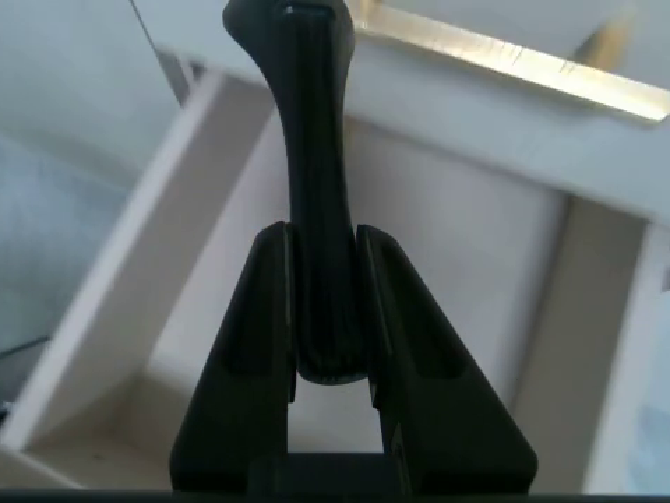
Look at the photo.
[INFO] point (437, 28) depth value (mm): 233
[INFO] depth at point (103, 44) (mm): 339
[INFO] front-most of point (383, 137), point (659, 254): point (659, 254)
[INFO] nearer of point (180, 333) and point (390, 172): point (180, 333)
